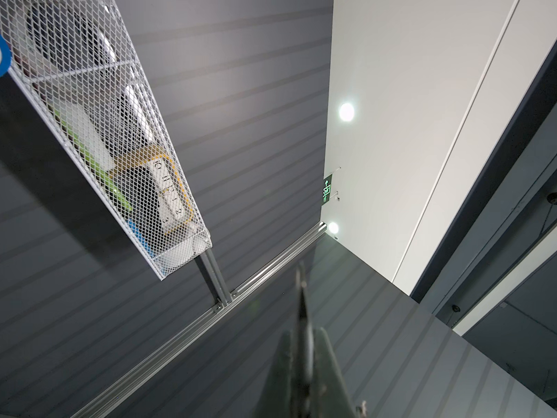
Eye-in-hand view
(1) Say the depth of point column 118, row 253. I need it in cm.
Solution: 47.9
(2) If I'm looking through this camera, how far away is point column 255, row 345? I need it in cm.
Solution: 67.8
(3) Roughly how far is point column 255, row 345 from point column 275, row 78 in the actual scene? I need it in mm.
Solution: 660
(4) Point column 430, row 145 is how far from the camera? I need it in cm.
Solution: 151.0
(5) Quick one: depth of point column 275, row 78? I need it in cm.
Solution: 53.4
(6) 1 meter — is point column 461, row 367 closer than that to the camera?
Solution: yep
